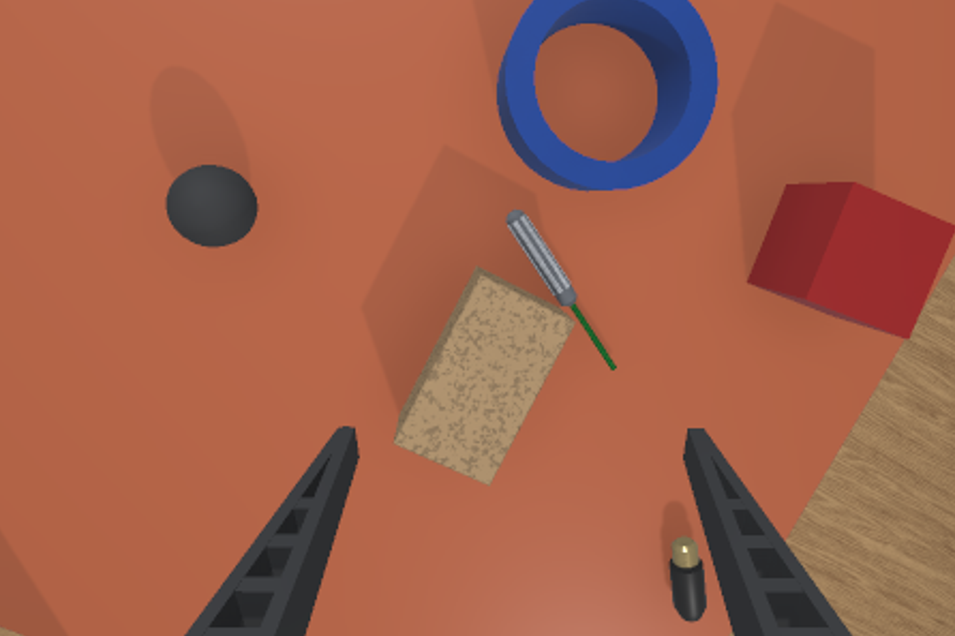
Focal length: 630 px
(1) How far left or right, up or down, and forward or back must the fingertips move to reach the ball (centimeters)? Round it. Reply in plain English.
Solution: Move the gripper 14 centimeters left, 0 centimeters up and 15 centimeters forward.
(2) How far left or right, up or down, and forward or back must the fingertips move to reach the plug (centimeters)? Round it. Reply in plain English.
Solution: Move the gripper 10 centimeters right, 22 centimeters down and 13 centimeters forward.
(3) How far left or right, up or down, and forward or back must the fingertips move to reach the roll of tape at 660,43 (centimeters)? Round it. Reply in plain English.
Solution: Move the gripper 7 centimeters right, 6 centimeters up and 22 centimeters forward.
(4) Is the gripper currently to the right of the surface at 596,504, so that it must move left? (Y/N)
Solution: N
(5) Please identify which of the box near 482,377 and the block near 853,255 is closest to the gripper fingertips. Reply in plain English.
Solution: The box is nearest.
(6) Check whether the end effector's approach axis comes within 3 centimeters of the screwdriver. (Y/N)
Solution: N
